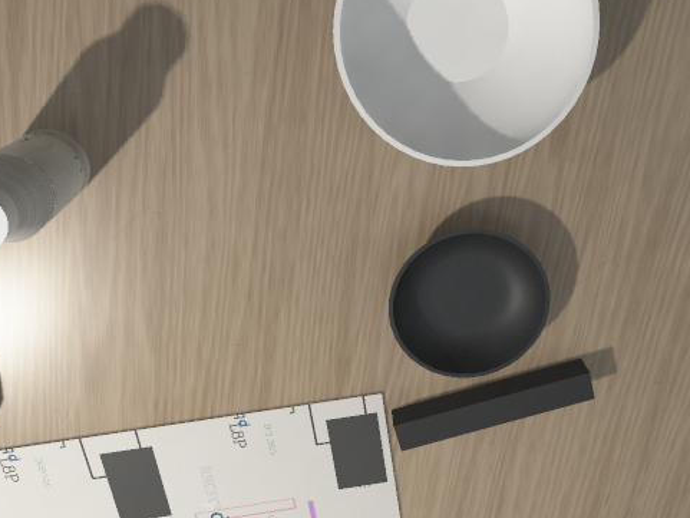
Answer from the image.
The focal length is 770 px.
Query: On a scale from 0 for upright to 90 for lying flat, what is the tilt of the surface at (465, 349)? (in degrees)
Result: 50
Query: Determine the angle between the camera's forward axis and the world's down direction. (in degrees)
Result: 21
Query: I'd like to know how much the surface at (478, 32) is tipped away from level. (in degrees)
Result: 0
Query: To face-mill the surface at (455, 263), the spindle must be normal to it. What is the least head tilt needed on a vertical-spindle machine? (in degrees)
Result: 2
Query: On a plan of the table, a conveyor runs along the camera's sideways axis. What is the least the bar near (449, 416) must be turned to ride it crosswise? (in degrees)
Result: 76
